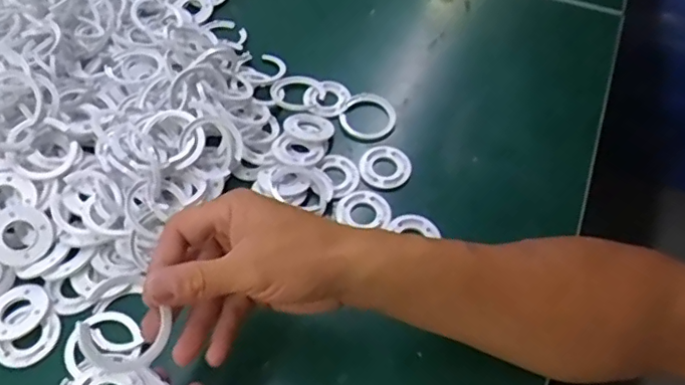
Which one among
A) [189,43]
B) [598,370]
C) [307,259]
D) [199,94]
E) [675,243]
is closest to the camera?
[307,259]

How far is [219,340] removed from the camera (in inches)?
13.38

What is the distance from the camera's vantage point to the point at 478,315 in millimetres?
353

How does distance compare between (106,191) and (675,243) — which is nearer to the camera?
(106,191)

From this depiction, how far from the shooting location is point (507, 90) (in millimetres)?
634

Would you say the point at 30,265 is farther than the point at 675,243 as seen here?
No

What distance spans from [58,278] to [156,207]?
3.41 inches

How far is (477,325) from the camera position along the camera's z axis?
35.6 centimetres

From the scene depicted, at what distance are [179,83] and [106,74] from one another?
8.2 cm

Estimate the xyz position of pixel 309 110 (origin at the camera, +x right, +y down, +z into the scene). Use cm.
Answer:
(-3.1, -7.7, 52.1)

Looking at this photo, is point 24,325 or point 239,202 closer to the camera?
point 239,202

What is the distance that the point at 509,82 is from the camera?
626mm

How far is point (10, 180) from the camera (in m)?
0.428

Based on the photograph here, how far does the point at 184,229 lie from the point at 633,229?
3.656 feet

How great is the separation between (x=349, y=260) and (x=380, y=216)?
141 millimetres

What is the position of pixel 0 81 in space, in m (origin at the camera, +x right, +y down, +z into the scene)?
(-0.270, -0.087, 0.436)

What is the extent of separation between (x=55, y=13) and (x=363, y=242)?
0.388 meters

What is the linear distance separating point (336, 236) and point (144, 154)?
190 millimetres

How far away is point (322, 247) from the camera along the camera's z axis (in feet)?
1.064

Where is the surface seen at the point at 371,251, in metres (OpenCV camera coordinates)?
(0.017, 0.034, 0.330)

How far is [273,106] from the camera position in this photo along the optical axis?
0.509 meters

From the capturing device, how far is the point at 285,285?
315 millimetres

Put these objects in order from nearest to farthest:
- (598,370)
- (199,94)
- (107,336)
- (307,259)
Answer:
(307,259), (598,370), (107,336), (199,94)
